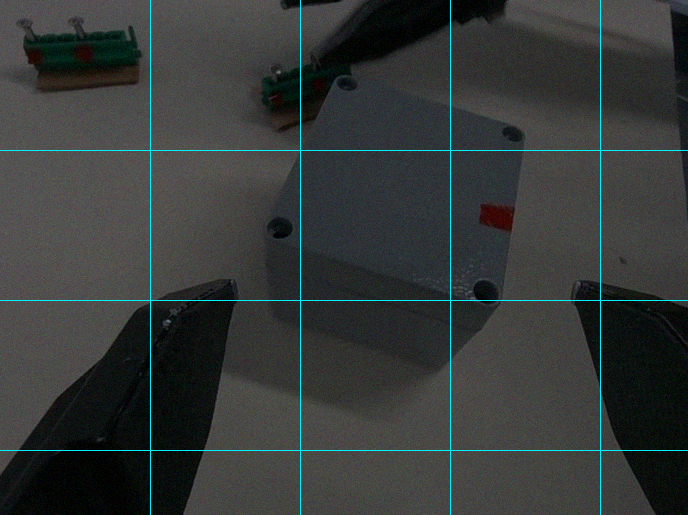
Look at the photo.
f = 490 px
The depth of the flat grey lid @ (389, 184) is 0.156 m.
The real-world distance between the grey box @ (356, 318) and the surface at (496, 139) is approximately 0.081 m.
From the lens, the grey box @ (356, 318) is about 0.167 m away.
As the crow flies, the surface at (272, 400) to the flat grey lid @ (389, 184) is 0.087 m.
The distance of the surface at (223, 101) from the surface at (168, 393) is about 0.212 m.
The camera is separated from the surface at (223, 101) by 0.251 m.
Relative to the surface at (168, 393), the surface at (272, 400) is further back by 0.107 m.
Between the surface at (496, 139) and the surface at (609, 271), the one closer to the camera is the surface at (496, 139).
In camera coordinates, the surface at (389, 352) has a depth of 0.183 m.
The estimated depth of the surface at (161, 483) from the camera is 0.066 m.
